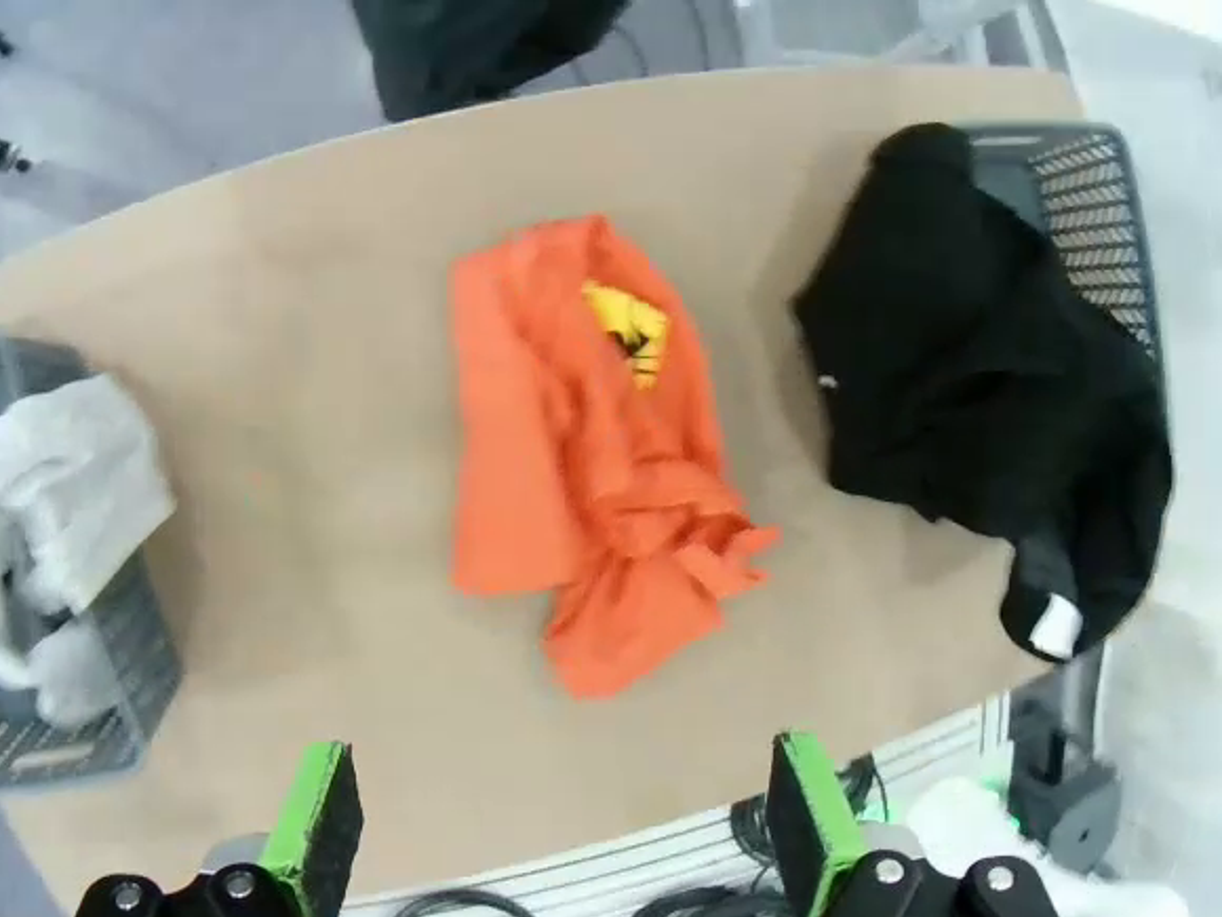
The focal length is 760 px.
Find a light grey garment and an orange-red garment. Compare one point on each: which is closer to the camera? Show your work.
Light grey garment: pixel (51, 528), depth ≈ 38.5 cm
Orange-red garment: pixel (601, 454), depth ≈ 48.6 cm
Depths: 38.5 < 48.6
Closer to the camera: light grey garment
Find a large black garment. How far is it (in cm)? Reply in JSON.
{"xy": [970, 378], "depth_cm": 45.0}
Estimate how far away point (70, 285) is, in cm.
47.5
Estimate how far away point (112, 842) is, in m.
0.565
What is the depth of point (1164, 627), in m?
1.454
